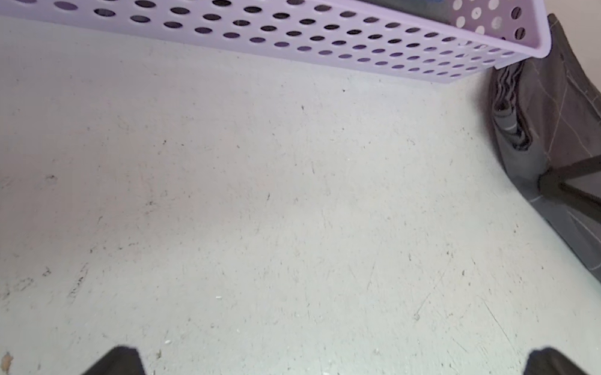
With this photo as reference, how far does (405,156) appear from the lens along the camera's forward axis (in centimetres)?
28.9

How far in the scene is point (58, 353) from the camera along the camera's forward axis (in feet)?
0.60

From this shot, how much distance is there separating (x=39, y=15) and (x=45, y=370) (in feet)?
0.46

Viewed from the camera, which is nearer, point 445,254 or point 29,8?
point 29,8

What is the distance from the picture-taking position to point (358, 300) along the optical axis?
25.6 cm

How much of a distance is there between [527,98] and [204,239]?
31.3cm

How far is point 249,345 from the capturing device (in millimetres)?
221

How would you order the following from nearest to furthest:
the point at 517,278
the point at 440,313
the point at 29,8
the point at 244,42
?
the point at 29,8 < the point at 244,42 < the point at 440,313 < the point at 517,278

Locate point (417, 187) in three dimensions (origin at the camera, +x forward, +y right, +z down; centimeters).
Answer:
(29.1, 8.7, -0.1)

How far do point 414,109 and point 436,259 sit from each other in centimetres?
10.6

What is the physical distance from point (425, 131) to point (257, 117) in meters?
0.14

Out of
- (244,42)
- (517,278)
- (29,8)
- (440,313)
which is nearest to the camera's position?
(29,8)

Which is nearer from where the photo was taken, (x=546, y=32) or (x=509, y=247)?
(x=546, y=32)

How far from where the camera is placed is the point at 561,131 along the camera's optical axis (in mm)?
381

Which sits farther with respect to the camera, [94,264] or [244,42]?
[244,42]

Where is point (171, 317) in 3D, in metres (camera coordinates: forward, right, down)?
(0.205, -0.060, 0.057)

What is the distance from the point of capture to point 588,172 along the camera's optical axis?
312 millimetres

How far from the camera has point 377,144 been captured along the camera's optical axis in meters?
0.28

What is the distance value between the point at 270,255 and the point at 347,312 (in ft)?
0.20

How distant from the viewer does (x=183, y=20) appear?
0.19 meters

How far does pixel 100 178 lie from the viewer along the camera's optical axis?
0.646ft

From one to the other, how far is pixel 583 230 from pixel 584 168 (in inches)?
3.21

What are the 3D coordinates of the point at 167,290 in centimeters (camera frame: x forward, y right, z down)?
(20.6, -6.3, 4.5)
